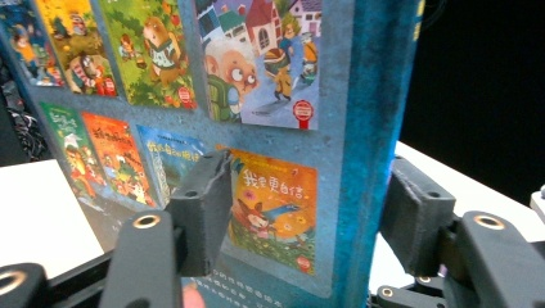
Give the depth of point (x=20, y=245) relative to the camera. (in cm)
31.5 centimetres
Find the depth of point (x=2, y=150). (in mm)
1203 millimetres
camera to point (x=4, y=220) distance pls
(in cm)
34.5 centimetres
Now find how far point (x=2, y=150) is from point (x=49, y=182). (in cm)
115.0 centimetres
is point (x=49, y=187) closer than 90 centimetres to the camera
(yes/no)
yes
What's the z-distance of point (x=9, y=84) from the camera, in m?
1.418 metres
